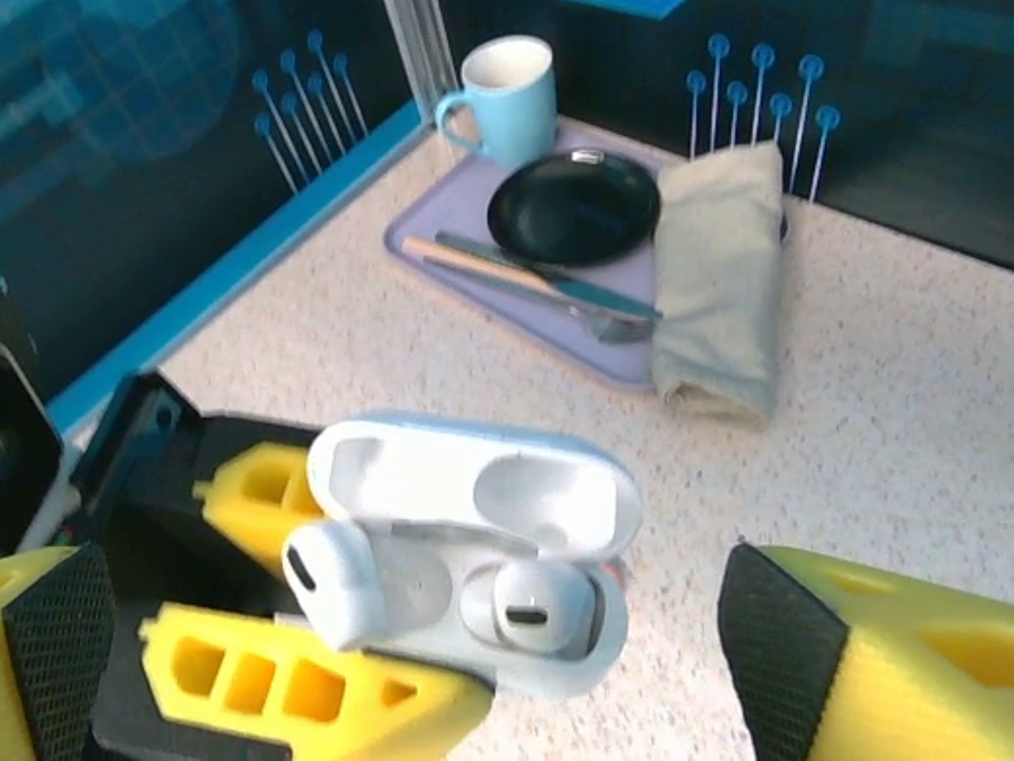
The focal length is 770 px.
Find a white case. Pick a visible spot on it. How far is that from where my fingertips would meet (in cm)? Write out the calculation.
Where the fingertips would meet: at (413, 584), depth ≈ 9.3 cm
White case: at (463, 551), depth ≈ 13.9 cm
Ahead = object depth - fingertip depth = 13.9 - 9.3 = 4.6 cm
Right of the fingertips ≈ 1.0 cm
Down from the fingertips ≈ 1.1 cm
Straight-line distance = sqrt(ahead^2 + right^2 + down^2) = sqrt(4.6^2 + 1.0^2 + 1.1^2) = 4.8 cm
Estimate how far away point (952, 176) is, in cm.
54.1
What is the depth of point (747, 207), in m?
0.602
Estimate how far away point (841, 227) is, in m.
0.615
